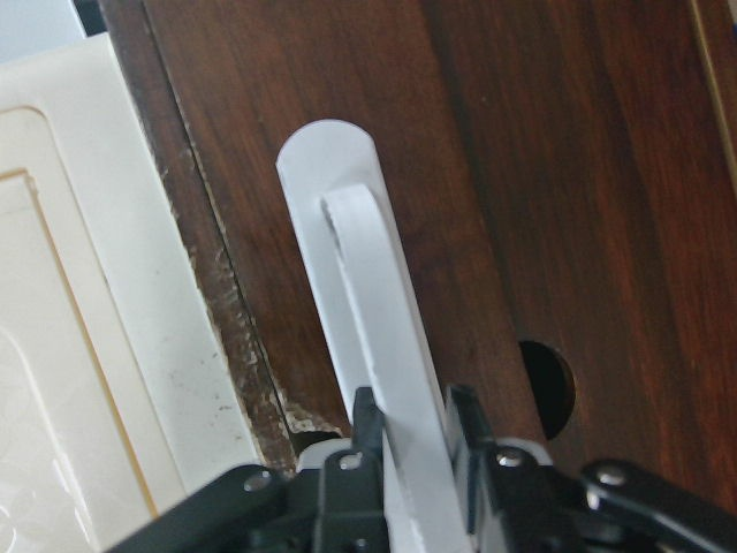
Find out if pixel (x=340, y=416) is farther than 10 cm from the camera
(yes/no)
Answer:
Yes.
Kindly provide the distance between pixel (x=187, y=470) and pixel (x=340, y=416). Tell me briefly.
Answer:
The 3D distance between pixel (x=187, y=470) and pixel (x=340, y=416) comes to 5.6 cm.
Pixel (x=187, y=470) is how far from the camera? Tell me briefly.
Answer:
In camera coordinates, pixel (x=187, y=470) has a depth of 18.4 cm.
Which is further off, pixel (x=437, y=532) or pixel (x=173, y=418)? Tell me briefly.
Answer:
Between pixel (x=173, y=418) and pixel (x=437, y=532), the one that lies farther from the camera is pixel (x=173, y=418).
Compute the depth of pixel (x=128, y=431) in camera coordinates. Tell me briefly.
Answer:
Relative to the camera, pixel (x=128, y=431) sits at a depth of 18.2 cm.
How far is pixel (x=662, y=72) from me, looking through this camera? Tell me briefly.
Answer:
Relative to the camera, pixel (x=662, y=72) sits at a depth of 18.9 cm.
